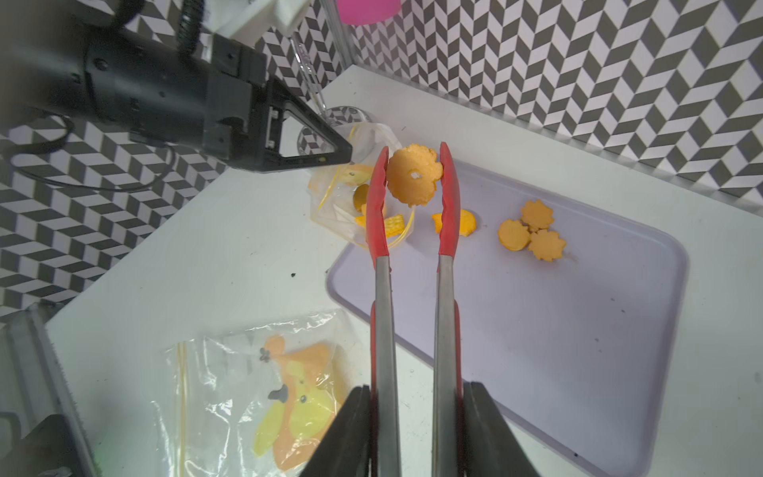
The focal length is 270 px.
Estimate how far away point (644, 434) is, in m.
0.246
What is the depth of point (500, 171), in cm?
41.4
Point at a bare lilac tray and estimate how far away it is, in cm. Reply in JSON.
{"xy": [568, 326], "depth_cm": 29.8}
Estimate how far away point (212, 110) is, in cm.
17.7
